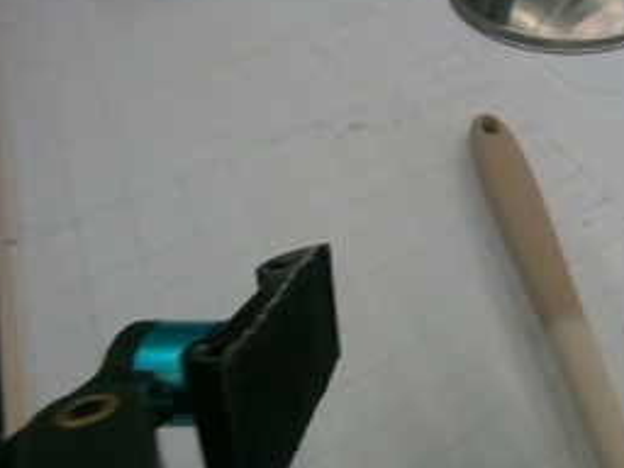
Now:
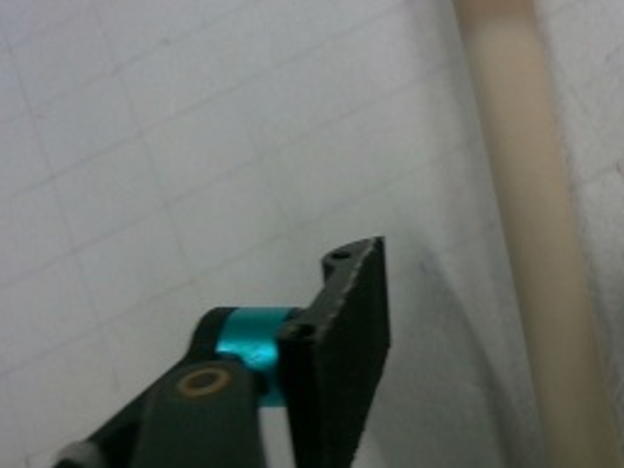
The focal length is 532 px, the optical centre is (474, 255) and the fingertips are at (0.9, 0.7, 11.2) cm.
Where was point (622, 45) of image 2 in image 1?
out of view
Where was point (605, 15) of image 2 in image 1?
[616, 306]
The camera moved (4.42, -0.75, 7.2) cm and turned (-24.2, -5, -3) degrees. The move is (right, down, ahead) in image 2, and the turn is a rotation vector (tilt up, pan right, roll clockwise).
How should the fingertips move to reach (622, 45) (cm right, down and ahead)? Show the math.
Match in image 1: out of view, so can't triangulate
Estimated depth ≈ 12.0 cm
Right of the camera = (x - centre x) × depth / focal length = (622 - 474) × 12.0 / 532 = 3.3 cm
Down from the camera = (y - centre y) × depth / focal length = (45 - 255) × 12.0 / 532 = -4.7 cm
Offset = (right, down, depth) - fingertips = (3.3, -4.7, 12.0) - (0.9, 0.7, 11.2) = (2.4, -5.4, 0.8) cm
Between the fingers? no
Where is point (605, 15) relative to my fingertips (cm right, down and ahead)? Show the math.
Match in image 1: (616, 306)
Lens distortion: small
With the camera's turn undone = (616, 306) rotated by (24.2, 5, 3) degrees = (679, 82)
Shift in x = 679 - 605 = 74 px
Pixels from centre = 679 - 474 = 205 px
Depth = (focal length × move right - pixels from centre × move ahead) / shift = (532 × 4.42 - 205 × 7.2) / 74 = (2351.44 - 1476) / 74 = 875.44 / 74 = 11.8 cm
Right of the camera = (x - centre x) × depth / focal length = (605 - 474) × 11.8 / 532 = 2.9 cm
Down from the camera = (y - centre y) × depth / focal length = (15 - 255) × 11.8 / 532 = -5.3 cm
Offset = (right, down, depth) - fingertips = (2.9, -5.3, 11.8) - (0.9, 0.7, 11.2) = (2.0, -6.0, 0.6) cm
Between the fingers? no
